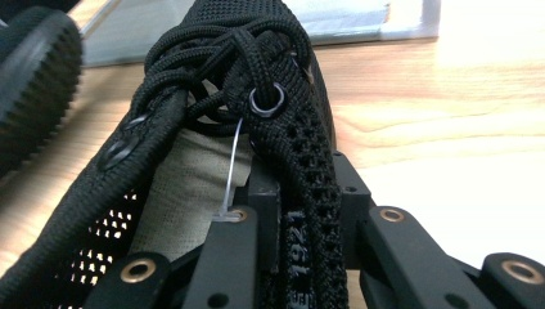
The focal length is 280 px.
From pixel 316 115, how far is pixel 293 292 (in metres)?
0.05

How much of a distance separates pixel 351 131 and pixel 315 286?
0.11m

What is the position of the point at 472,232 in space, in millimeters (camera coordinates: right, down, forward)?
(85, 33, 117)

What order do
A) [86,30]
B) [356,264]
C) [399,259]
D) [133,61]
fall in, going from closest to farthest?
[399,259], [356,264], [133,61], [86,30]

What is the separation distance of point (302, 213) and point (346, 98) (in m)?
0.12

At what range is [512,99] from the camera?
0.14 metres

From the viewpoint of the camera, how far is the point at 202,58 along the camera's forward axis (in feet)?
0.30

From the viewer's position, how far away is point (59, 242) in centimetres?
7.1

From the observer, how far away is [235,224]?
7.1 centimetres

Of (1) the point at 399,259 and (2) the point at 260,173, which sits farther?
(2) the point at 260,173

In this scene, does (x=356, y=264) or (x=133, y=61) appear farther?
(x=133, y=61)

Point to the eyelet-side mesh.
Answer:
(309,213)

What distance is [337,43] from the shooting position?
0.21 meters

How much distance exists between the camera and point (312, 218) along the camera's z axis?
2.96 inches

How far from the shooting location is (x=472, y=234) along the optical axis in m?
0.12

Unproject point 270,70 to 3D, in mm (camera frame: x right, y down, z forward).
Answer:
(0, -25, 82)

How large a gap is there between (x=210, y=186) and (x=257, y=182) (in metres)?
0.09

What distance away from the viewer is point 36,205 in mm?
250
